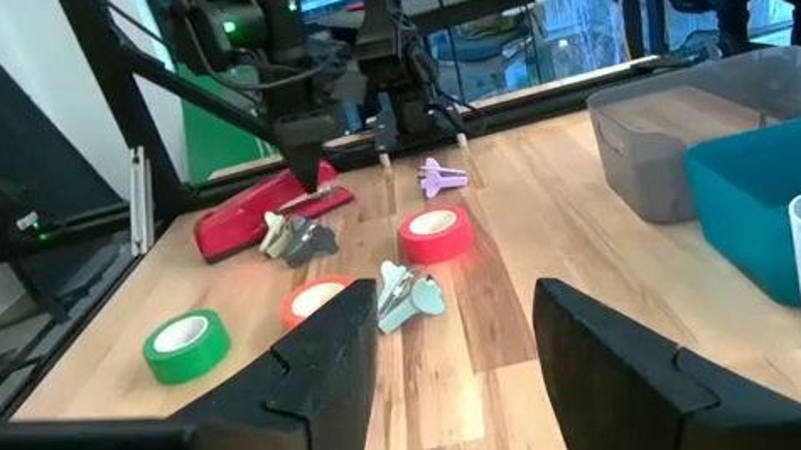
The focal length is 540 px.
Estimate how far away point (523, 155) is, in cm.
65.3
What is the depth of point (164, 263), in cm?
63.4
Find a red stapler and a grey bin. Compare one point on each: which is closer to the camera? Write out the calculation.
Red stapler: at (230, 228), depth ≈ 60.1 cm
Grey bin: at (677, 110), depth ≈ 52.5 cm
Comparison: 52.5 < 60.1
Answer: grey bin
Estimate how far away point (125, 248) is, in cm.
71.8
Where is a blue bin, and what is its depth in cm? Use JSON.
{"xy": [756, 169], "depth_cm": 39.9}
